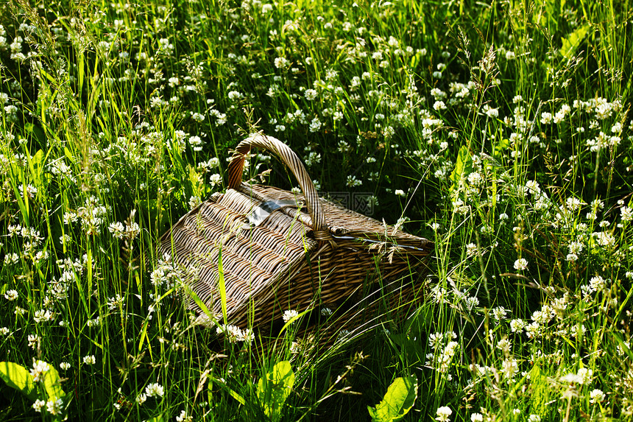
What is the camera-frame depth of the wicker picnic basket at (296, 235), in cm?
200.7
